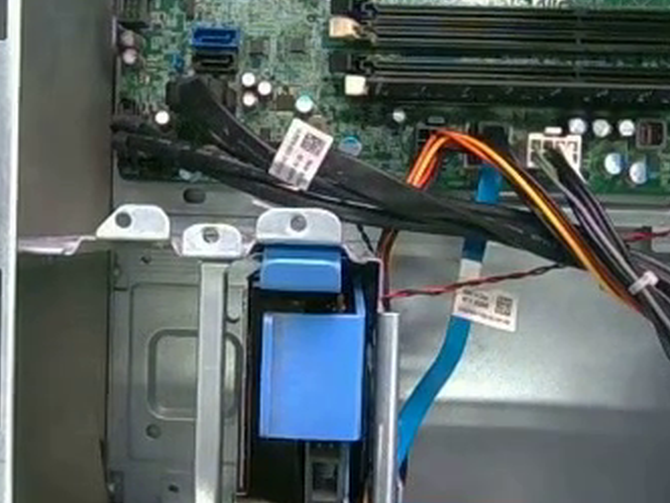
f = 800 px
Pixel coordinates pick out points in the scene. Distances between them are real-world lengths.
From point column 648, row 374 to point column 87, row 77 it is 10 inches.
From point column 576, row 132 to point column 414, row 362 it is 4 inches.
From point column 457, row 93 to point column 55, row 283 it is 6 inches.
